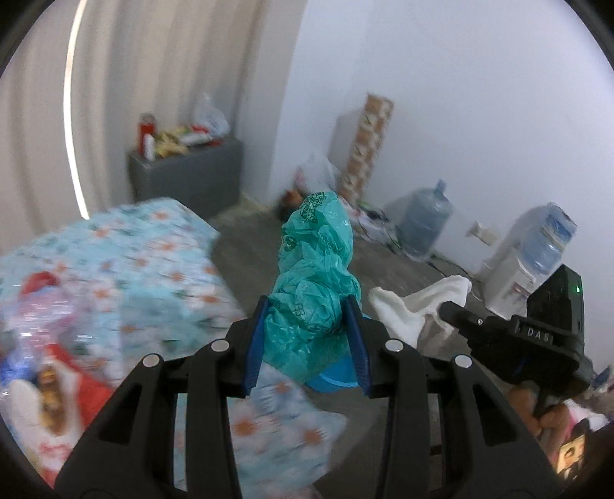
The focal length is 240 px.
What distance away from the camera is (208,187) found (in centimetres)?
108.9

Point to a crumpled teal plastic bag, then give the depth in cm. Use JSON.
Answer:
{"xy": [316, 253], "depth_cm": 13.7}

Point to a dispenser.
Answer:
(514, 276)

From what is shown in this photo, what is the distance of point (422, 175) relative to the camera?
1.32m

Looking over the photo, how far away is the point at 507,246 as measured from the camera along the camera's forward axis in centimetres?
111.1

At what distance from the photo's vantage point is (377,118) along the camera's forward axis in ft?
3.78

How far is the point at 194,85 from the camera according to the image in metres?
0.97

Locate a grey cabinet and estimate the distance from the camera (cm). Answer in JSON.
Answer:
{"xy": [188, 177], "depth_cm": 94.5}

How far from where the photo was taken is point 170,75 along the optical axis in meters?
0.83

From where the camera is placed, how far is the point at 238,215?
4.306 feet

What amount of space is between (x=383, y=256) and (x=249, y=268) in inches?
28.82

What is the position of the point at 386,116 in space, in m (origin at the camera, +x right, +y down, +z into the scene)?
(0.446, -0.735, 1.162)

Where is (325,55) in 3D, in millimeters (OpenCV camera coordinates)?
(94, -1060, 1010)

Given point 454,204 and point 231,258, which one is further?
point 454,204

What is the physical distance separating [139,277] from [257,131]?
1.16 m

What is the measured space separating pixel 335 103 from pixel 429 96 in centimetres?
61.1

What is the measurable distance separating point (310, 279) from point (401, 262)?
127.8 centimetres

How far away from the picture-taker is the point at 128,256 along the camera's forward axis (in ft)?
1.01

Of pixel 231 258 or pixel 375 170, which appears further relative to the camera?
pixel 375 170

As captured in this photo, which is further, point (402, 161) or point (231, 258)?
point (402, 161)

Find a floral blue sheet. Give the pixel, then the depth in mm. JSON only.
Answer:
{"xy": [127, 268], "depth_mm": 291}
